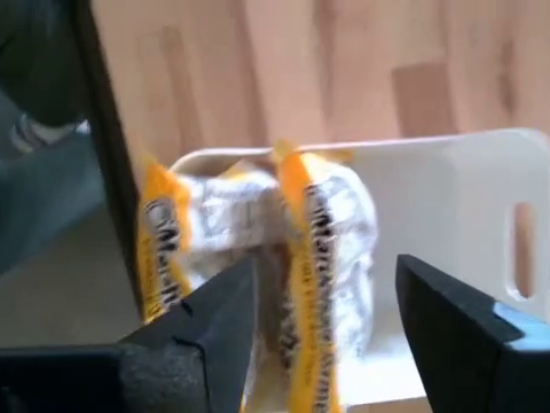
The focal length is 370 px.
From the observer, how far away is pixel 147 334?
64 millimetres

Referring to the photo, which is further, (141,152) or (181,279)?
(141,152)

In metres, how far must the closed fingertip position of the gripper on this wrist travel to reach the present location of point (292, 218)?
0.048

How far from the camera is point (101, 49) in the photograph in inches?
9.55

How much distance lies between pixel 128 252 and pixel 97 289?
2.949 ft

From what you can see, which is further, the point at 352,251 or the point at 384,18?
the point at 384,18

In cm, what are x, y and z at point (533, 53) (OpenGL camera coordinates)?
(17.8, 10.5, -24.3)

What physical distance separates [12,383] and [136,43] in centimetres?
24.6

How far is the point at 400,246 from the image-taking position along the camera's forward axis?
0.863 ft

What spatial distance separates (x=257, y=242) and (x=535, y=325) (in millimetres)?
128

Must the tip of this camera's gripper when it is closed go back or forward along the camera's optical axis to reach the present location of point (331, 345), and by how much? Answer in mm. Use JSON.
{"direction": "forward", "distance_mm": 47}

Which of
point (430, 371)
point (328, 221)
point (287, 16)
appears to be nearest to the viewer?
point (430, 371)

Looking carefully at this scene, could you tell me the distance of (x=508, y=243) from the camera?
26.3cm

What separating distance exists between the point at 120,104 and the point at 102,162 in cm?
4.0

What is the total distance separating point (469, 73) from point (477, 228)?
0.358ft

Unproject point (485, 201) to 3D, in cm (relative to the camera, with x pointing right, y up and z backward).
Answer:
(15.2, 0.4, -25.8)

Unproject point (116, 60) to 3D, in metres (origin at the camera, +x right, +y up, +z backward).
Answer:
(-0.102, 0.094, -0.243)

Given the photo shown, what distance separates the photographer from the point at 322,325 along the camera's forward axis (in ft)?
0.506

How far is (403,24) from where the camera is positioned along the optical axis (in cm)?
24.0

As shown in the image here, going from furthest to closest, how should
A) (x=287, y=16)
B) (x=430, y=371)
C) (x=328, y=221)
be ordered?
(x=287, y=16), (x=328, y=221), (x=430, y=371)

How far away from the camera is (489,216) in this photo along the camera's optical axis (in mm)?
260

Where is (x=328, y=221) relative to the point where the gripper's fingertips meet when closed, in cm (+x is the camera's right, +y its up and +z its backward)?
(0.4, 1.2, -3.8)

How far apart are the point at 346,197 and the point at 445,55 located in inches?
6.16

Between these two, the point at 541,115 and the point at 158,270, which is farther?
the point at 541,115

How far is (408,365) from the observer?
0.734 ft

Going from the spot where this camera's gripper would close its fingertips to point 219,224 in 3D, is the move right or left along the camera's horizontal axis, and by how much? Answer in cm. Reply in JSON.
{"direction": "left", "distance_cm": 4.1}

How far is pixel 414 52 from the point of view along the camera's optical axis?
0.243m
